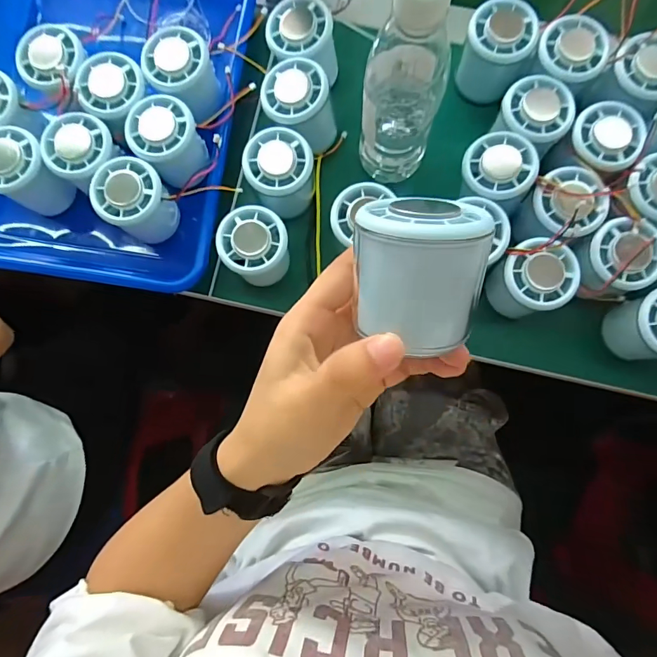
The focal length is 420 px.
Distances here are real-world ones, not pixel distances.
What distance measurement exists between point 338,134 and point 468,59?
5.12 inches

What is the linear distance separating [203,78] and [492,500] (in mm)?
506

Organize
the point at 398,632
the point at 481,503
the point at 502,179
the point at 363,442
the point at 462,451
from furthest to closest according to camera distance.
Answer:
the point at 363,442, the point at 462,451, the point at 481,503, the point at 502,179, the point at 398,632

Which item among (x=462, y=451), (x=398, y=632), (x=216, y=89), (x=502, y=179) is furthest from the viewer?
(x=462, y=451)

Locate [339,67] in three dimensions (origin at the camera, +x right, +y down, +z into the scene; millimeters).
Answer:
(11, -249, 412)

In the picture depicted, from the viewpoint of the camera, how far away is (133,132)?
13.78 inches

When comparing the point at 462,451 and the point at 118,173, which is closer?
the point at 118,173

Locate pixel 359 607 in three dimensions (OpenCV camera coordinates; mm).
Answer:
(22, 194, 283)

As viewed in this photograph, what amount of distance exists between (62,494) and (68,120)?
40.2cm

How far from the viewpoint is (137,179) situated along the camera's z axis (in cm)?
34.2

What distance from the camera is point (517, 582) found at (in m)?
0.406

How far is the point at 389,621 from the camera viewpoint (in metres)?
0.262

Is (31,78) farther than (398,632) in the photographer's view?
Yes

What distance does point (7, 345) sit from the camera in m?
0.394

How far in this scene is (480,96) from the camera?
39.8cm

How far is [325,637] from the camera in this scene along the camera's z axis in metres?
0.242

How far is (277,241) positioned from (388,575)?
0.285 meters

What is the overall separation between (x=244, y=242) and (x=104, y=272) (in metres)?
0.187

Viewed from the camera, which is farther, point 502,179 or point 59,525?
point 59,525

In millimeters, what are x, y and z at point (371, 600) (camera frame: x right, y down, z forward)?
(31, 195, 292)

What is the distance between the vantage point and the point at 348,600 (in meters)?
0.283

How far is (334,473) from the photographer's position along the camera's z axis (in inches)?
19.71

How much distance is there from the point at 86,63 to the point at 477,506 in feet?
1.833
